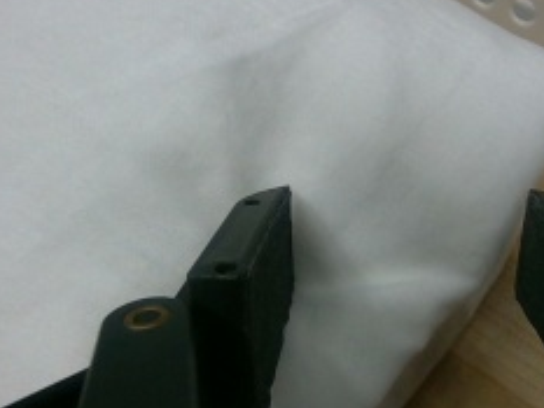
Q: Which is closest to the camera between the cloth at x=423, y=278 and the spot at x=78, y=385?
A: spot at x=78, y=385
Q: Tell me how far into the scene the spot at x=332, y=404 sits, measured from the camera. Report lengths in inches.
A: 3.5
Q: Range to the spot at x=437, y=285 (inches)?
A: 3.7
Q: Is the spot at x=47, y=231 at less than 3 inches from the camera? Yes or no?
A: no
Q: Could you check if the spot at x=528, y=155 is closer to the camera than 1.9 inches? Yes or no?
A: no
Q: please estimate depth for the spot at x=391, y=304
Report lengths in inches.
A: 3.7
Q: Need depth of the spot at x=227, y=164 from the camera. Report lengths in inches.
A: 4.7
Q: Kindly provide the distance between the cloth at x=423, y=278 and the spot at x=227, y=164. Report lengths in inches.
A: 2.0
